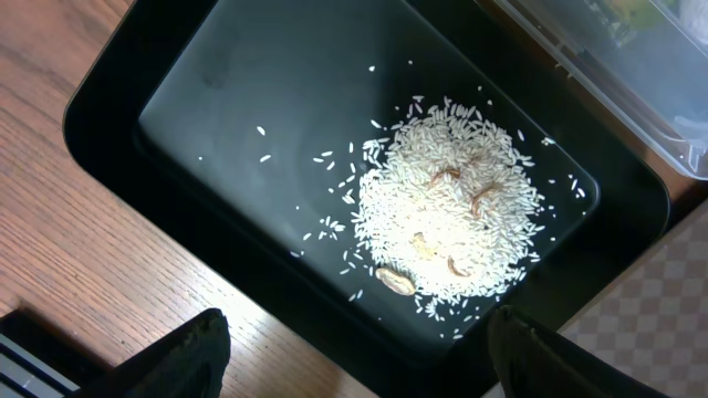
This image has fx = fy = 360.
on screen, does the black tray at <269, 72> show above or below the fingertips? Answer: Above.
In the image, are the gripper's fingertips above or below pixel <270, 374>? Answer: Above.
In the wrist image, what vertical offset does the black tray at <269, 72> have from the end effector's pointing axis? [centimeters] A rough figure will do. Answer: 5 cm up.
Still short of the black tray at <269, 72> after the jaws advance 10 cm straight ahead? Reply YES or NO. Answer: YES.
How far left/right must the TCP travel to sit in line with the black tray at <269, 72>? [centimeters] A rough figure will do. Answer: 5 cm left.
